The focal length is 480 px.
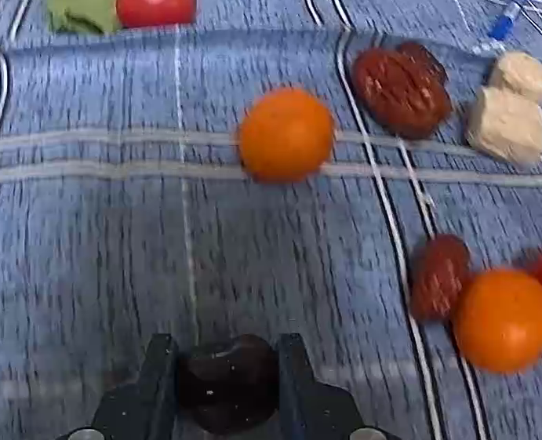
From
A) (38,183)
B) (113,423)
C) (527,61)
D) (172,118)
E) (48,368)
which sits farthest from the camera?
(527,61)

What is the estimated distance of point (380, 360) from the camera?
13.9cm

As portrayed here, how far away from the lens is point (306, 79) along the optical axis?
0.190 m

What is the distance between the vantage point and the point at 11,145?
6.10 inches

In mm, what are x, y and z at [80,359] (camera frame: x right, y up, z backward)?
(-53, -39, -123)

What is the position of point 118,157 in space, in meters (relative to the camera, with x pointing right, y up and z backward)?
(-0.052, 0.022, -0.158)

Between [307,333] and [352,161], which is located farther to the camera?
[352,161]

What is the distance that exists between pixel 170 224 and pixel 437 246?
8.4 cm

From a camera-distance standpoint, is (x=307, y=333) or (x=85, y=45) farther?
(x=85, y=45)

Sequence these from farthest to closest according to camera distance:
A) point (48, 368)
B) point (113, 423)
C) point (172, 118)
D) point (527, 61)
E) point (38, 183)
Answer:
point (527, 61) → point (172, 118) → point (38, 183) → point (48, 368) → point (113, 423)

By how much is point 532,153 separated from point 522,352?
0.088 m

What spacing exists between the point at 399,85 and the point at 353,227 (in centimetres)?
5.9

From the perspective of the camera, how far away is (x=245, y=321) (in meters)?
0.138

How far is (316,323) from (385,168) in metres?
0.067

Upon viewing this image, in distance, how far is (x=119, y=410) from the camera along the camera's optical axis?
0.082 m

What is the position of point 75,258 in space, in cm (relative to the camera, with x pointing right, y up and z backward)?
(-5.9, -1.2, -13.8)

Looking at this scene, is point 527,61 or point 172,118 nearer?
point 172,118

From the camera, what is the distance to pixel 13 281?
0.430 feet

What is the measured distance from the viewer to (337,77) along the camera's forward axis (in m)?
0.194

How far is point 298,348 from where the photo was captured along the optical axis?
0.359 feet

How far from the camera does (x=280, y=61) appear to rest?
0.632 ft

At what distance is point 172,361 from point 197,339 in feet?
0.091

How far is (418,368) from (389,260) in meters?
0.037
